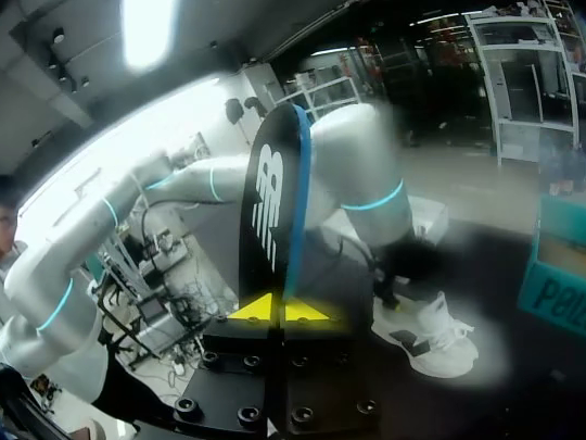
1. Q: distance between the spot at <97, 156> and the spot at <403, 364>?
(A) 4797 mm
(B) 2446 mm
(A)
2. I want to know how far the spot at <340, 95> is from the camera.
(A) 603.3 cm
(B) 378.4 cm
(B)
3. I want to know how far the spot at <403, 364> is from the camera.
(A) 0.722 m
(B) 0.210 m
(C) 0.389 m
(C)
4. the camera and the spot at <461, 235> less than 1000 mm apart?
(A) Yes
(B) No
(A)
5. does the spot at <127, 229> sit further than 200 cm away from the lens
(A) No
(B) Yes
(B)
